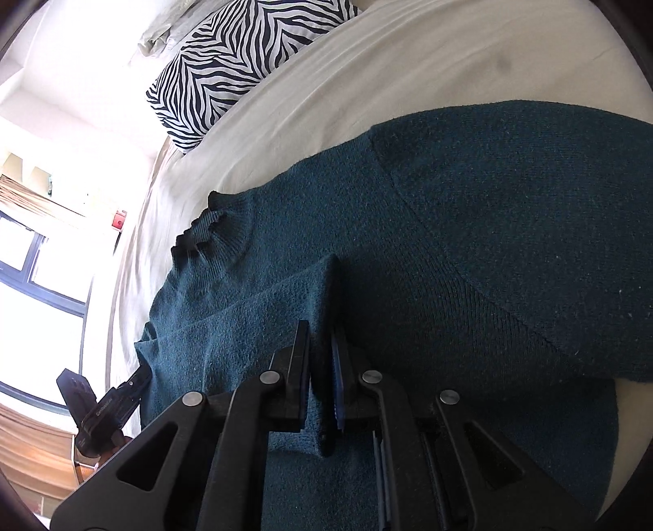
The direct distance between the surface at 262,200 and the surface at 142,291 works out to 344 mm.
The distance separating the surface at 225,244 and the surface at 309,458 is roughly 185 mm.
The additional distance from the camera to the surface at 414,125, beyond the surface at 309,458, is 21 mm.
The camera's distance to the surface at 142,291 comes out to 375 mm.
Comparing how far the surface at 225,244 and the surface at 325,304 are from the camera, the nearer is the surface at 325,304.
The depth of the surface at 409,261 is 111 mm.
